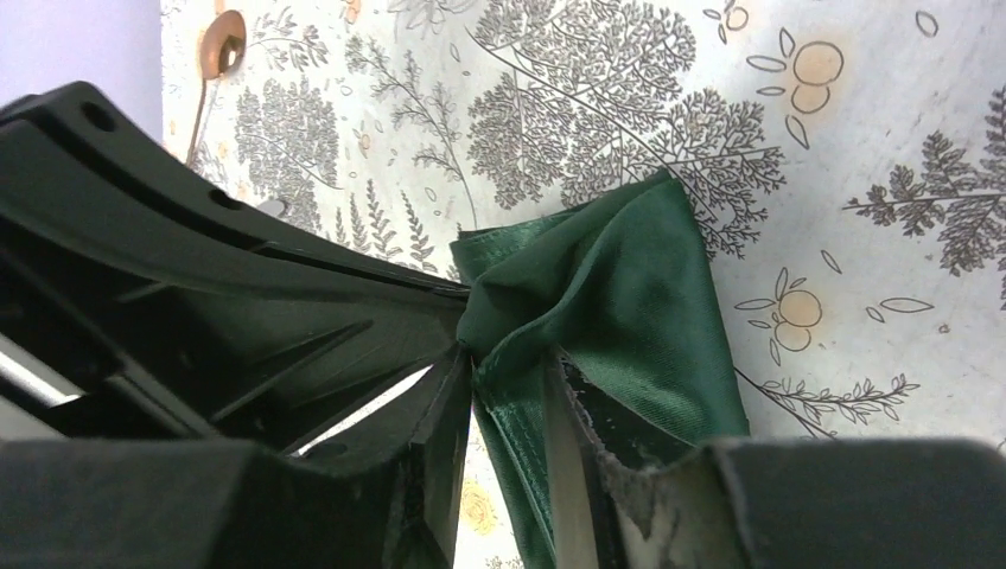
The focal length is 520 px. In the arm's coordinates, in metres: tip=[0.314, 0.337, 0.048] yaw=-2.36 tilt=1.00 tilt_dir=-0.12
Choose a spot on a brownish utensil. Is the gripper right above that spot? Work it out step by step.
Brownish utensil: pixel (222, 45)
Spot straight below the gripper: (505, 353)
Gap right in the picture ≈ -0.305 m
Gap up in the picture ≈ 0.158 m
Picture right, in the arm's axes = (cos(yaw), sin(yaw)) = (cos(-2.36), sin(-2.36)) = (-0.710, -0.704)
Picture up, in the arm's axes = (-sin(yaw), cos(yaw)) = (0.704, -0.710)
Move = gap right * picture right + gap up * picture up = -0.305 * (-0.710, -0.704) + 0.158 * (0.704, -0.710) = (0.328, 0.103) m
New position = tip + move = (0.314, 0.337) + (0.328, 0.103) = (0.642, 0.440) m
Distance to move = sqrt(0.328^2 + 0.103^2) = 0.344 m
Lined up (within 0.02 m)? 0.344 >= 0.02, so no
